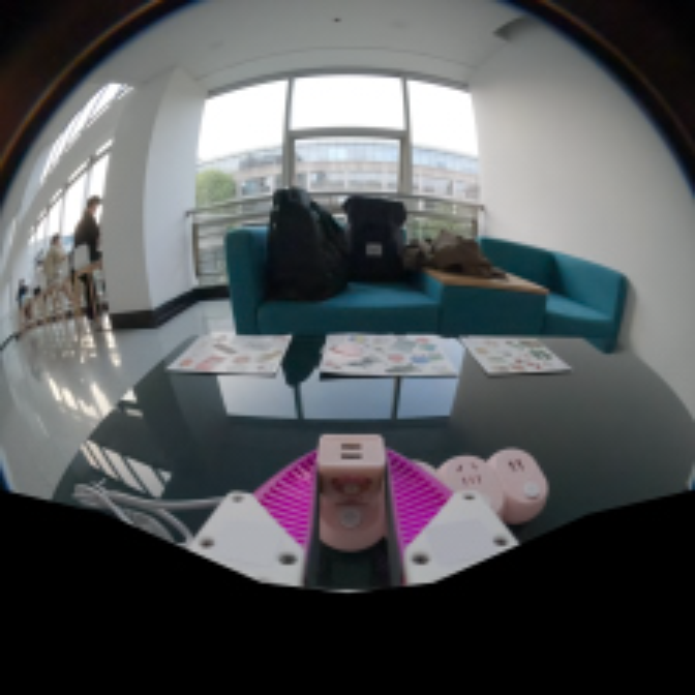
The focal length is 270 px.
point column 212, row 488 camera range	20.2 centimetres
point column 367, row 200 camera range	119.2 centimetres
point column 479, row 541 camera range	6.3 centimetres
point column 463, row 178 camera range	244.1 centimetres
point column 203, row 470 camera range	22.1 centimetres
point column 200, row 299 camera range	286.1 centimetres
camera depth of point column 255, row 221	269.9 centimetres
